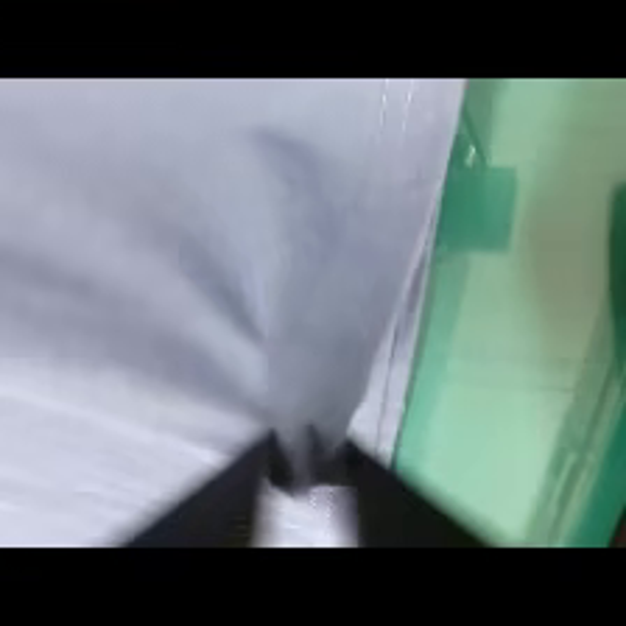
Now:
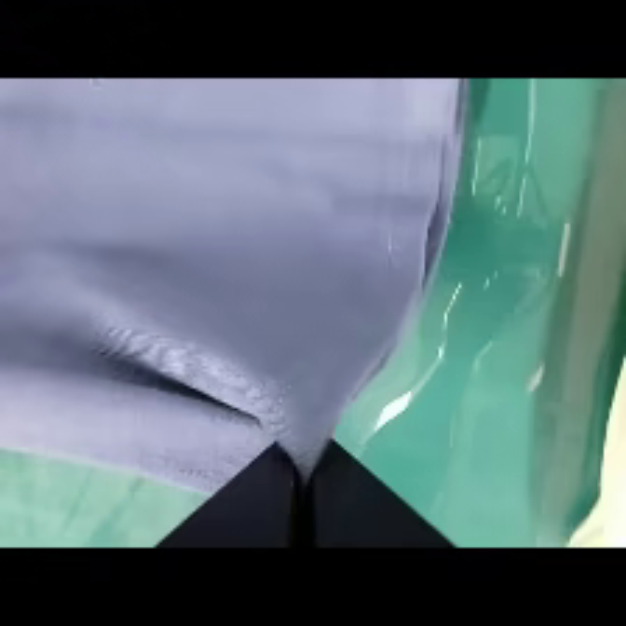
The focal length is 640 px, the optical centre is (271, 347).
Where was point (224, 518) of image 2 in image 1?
on the gripper
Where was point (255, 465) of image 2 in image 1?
on the gripper
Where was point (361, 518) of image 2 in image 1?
on the gripper
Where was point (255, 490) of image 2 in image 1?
on the gripper
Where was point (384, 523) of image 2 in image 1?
on the gripper
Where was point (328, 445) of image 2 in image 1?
on the gripper
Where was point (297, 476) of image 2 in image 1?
on the gripper
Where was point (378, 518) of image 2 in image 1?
on the gripper
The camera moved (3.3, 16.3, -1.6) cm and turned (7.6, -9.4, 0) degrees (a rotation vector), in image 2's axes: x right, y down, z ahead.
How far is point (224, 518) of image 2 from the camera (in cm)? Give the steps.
In image 1: it moves with the camera, so can't triangulate
Depth ≈ 11.5 cm
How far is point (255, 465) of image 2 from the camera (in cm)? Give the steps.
In image 1: it moves with the camera, so can't triangulate
Depth ≈ 14.1 cm
